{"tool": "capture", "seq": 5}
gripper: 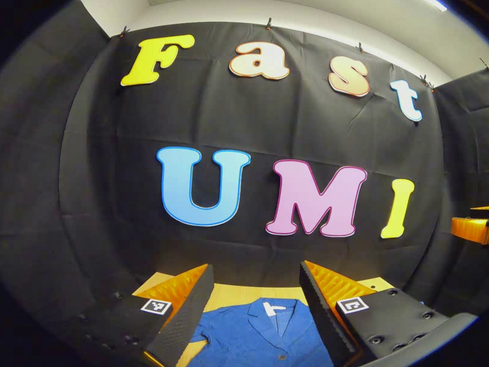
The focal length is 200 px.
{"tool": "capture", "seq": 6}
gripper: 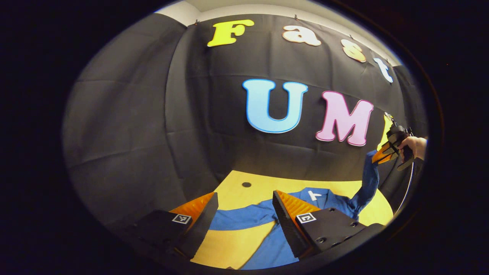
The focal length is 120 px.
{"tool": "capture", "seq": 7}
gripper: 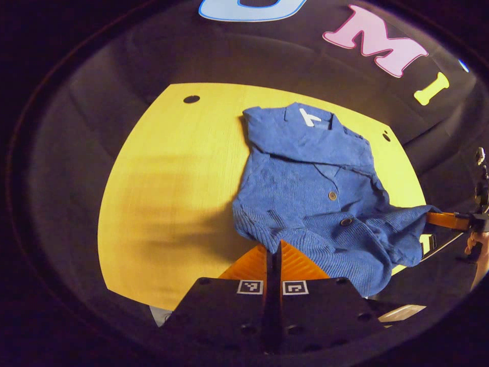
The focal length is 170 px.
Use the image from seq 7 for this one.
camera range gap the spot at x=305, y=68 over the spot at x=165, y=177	2.5 inches
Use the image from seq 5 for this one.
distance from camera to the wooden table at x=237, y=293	26.4 inches
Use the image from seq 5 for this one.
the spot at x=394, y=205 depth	26.2 inches
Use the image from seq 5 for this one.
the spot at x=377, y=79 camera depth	25.0 inches
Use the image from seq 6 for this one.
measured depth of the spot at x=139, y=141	16.8 inches
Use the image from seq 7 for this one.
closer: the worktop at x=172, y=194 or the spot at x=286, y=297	the spot at x=286, y=297
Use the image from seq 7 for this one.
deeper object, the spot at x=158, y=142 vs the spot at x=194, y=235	the spot at x=158, y=142
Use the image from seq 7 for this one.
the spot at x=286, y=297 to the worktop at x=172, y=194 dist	11.7 inches
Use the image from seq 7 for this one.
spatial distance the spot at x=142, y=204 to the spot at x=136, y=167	4.3 inches
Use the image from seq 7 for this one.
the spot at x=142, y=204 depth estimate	11.3 inches
